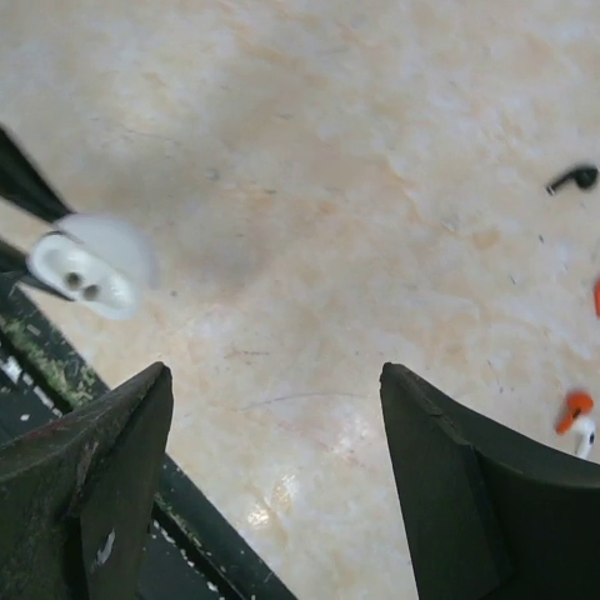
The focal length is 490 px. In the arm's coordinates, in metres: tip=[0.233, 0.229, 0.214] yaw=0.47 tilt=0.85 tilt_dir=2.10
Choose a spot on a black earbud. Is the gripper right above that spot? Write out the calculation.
Black earbud: pixel (583, 174)
Spot straight below the gripper: (302, 325)
Gap right in the picture ~ 0.189 m
Gap up in the picture ~ 0.105 m
Picture right, in the arm's axes = (cos(yaw), sin(yaw)) = (cos(0.47), sin(0.47)) = (0.892, 0.453)
Picture up, in the arm's axes = (-sin(yaw), cos(yaw)) = (-0.453, 0.892)
Move = gap right * picture right + gap up * picture up = 0.189 * (0.892, 0.453) + 0.105 * (-0.453, 0.892) = (0.121, 0.179) m
Goal = tip + move = (0.233, 0.229) + (0.121, 0.179) = (0.354, 0.408) m
Distance to move = sqrt(0.121**2 + 0.179**2) = 0.216 m
Lined up (within 0.02 m)? 0.216 >= 0.02, so no
